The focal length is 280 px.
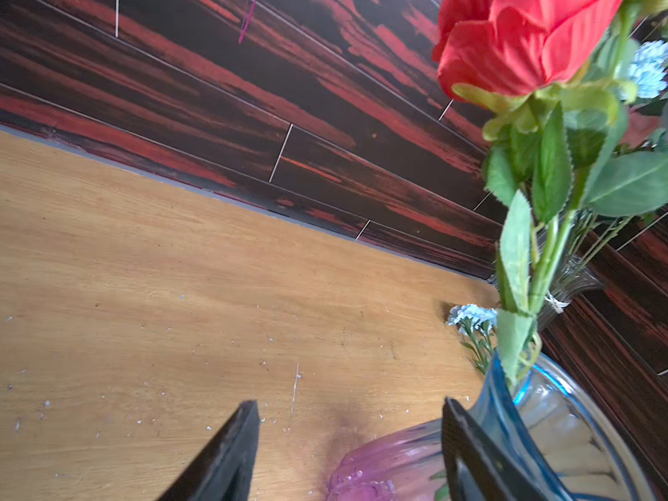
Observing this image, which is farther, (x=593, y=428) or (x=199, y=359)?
(x=199, y=359)

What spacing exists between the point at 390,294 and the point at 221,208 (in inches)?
13.21

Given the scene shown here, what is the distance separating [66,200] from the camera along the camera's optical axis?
1.149 ft

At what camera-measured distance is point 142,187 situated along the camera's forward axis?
0.422 metres

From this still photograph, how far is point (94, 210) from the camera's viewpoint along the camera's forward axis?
14.08 inches

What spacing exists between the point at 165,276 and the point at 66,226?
0.377 feet

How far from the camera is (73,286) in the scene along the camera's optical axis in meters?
0.287

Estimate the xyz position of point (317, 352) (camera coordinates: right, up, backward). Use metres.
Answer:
(-0.021, -0.125, -0.368)

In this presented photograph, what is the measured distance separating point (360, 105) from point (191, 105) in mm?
244

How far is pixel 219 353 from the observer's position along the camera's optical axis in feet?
1.011

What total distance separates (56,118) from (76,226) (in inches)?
6.07

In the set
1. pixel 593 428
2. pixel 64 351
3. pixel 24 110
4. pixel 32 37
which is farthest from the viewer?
pixel 24 110

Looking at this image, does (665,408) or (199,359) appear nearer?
(199,359)

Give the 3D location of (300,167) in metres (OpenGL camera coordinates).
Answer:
(-0.056, 0.135, -0.490)

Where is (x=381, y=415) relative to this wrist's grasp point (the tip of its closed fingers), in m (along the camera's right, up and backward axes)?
(0.057, -0.143, -0.256)

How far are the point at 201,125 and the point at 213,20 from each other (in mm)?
123

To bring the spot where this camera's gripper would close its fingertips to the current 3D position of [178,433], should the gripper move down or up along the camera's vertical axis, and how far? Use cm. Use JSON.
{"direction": "down", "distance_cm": 9.7}

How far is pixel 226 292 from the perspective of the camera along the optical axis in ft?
1.199

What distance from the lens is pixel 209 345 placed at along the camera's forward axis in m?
0.310

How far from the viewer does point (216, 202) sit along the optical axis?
1.562ft

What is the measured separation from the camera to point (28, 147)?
0.375 metres

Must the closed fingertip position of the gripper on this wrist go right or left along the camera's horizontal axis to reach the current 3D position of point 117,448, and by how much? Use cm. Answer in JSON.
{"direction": "left", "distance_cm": 17.2}

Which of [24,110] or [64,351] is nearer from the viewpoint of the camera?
[64,351]

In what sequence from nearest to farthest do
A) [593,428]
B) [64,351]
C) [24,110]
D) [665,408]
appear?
[593,428] → [64,351] → [24,110] → [665,408]

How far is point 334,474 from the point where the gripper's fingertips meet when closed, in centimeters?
22.6

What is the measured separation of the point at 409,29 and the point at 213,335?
1.471 ft

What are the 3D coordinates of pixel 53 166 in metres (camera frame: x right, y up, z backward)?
(-0.359, 0.101, -0.374)
